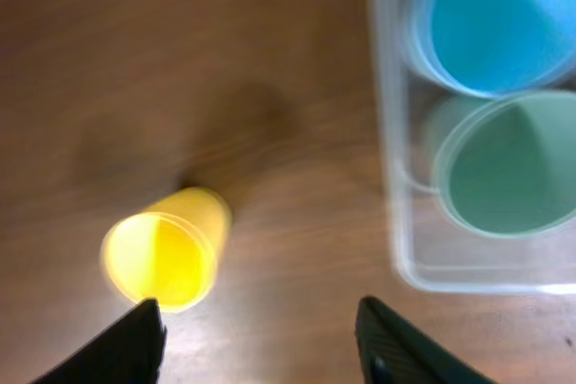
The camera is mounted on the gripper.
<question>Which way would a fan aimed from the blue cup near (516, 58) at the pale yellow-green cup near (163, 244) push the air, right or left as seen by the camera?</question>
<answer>left</answer>
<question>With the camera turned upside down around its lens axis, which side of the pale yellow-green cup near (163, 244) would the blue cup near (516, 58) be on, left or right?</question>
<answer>left</answer>
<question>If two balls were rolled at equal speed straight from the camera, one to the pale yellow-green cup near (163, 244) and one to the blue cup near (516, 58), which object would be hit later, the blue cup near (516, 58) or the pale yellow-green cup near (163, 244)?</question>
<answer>the pale yellow-green cup</answer>
